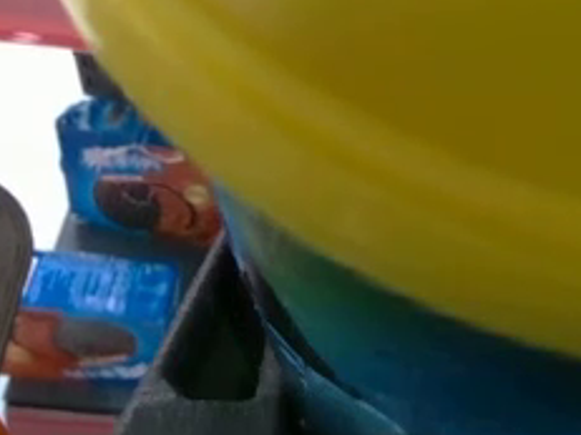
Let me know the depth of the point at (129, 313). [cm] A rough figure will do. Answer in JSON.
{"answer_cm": 53}
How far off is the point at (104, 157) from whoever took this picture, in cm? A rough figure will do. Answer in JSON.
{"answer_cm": 61}
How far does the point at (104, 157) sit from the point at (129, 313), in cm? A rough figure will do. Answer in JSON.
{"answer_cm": 14}
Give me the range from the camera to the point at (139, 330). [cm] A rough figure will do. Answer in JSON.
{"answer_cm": 54}
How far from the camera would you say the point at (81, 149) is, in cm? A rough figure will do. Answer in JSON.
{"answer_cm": 61}
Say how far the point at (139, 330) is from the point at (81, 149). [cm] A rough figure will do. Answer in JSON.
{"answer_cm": 15}
